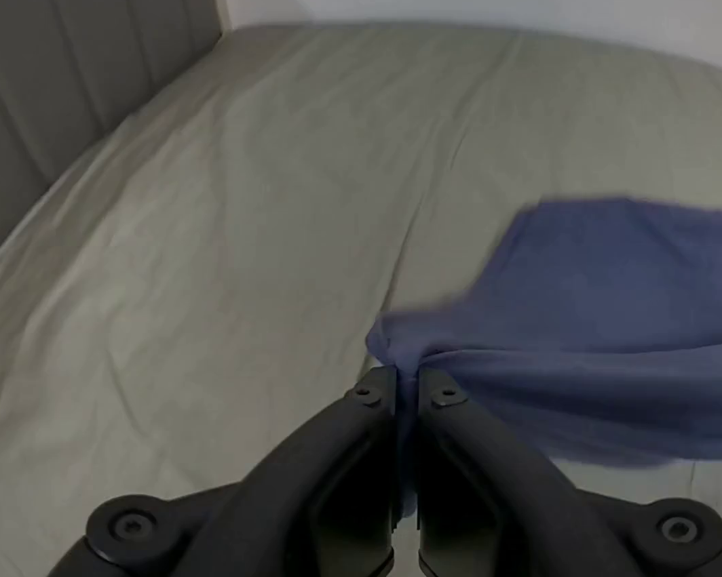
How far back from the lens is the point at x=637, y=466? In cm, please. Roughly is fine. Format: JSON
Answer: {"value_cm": 20}
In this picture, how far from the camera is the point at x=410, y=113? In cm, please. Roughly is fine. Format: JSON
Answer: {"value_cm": 46}
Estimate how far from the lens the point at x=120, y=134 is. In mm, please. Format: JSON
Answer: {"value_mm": 518}
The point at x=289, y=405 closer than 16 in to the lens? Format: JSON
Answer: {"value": true}
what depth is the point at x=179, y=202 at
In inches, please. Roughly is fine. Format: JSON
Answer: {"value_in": 16}
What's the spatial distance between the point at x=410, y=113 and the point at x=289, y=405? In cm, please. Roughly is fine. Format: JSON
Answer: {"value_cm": 39}
